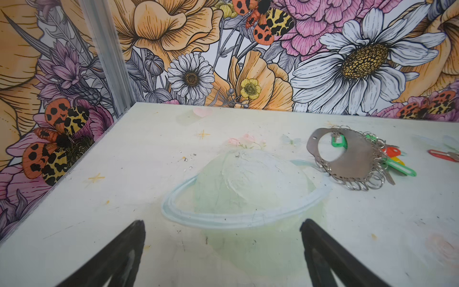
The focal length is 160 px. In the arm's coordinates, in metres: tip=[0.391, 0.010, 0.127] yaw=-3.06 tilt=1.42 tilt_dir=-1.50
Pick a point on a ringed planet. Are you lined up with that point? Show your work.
Ringed planet: at (243, 189)
Spot straight below the gripper: below the picture
Error right in the picture ≈ 0.039 m
Error up in the picture ≈ 0.115 m
Picture right, in the arm's axes = (cos(yaw), sin(yaw)) = (cos(-3.06), sin(-3.06)) = (-0.997, -0.082)
Picture up, in the arm's axes = (-sin(yaw), cos(yaw)) = (0.082, -0.997)
Move = error right · picture right + error up · picture up = 0.039 · (-0.997, -0.082) + 0.115 · (0.082, -0.997) = (-0.029, -0.118) m
Target = tip + move = (0.391, 0.010) + (-0.029, -0.118) = (0.362, -0.108) m
Distance to move = √((-0.029)² + (-0.118)²) = 0.122 m
Lined up (within 0.02 m)? 0.122 ≥ 0.02, so no
